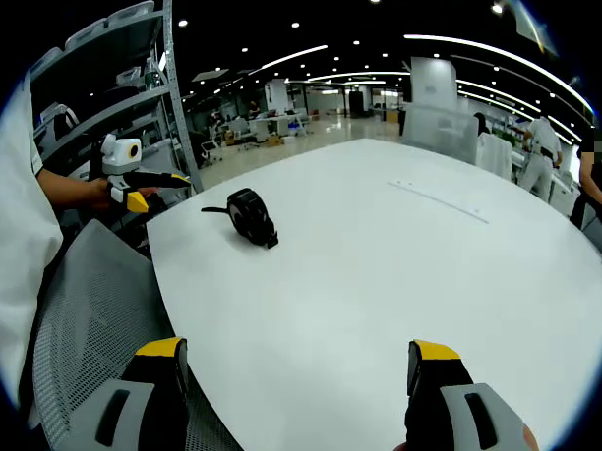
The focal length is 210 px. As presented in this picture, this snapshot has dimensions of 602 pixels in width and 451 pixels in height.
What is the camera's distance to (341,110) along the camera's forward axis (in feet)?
17.987

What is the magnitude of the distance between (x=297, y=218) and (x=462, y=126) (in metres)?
1.043

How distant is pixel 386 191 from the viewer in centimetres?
44.2

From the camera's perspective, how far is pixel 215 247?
351 mm

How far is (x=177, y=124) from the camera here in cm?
90.4

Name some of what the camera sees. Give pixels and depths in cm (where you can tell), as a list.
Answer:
- grey mesh chair [90,304]
- tape measure [249,215]: 34.4 cm

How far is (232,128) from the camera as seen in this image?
15.775 feet

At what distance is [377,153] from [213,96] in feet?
21.034

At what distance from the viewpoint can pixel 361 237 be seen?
0.324 m

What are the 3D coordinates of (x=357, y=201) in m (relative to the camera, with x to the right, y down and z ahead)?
(0.116, -0.049, 0.415)

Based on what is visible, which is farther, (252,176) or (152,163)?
(152,163)

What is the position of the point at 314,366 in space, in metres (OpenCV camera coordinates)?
(0.013, 0.138, 0.171)

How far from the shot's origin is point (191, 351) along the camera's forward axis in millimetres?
188

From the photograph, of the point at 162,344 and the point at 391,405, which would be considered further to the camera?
the point at 391,405

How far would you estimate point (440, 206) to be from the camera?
373 millimetres

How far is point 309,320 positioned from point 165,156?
1422 mm

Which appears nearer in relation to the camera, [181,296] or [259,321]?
[259,321]

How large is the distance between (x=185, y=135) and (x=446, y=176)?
1.231 meters
